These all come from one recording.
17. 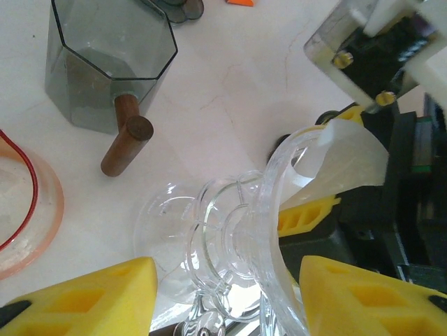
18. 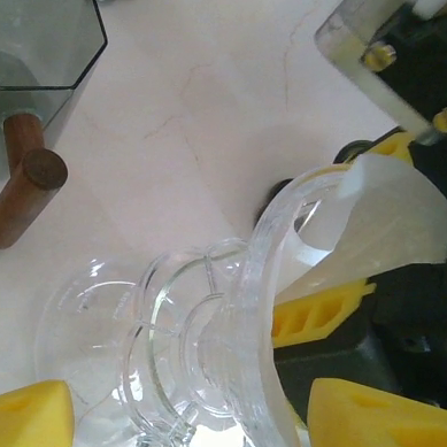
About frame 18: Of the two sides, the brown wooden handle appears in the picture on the left.
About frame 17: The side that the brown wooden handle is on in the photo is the left.
